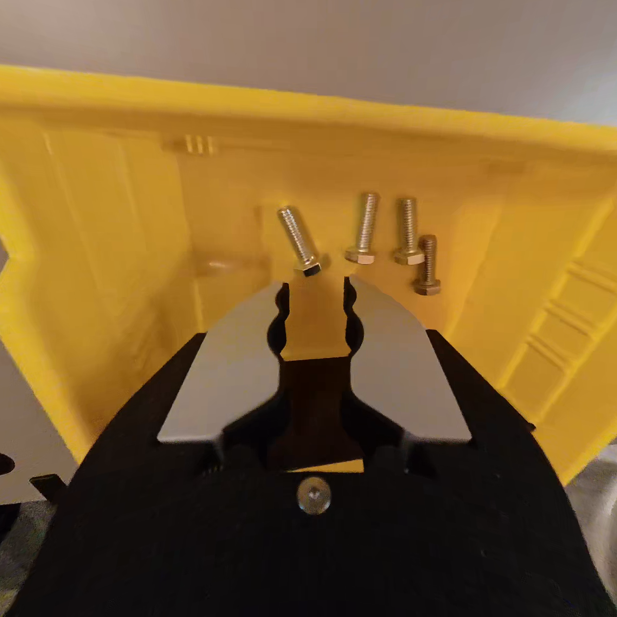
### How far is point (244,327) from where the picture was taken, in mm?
97 millimeters

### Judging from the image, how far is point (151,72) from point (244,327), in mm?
116 millimeters

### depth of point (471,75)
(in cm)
13.5 centimeters

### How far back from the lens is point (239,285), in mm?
169 millimeters

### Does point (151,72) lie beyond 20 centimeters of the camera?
no

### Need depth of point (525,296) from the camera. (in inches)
6.3 inches

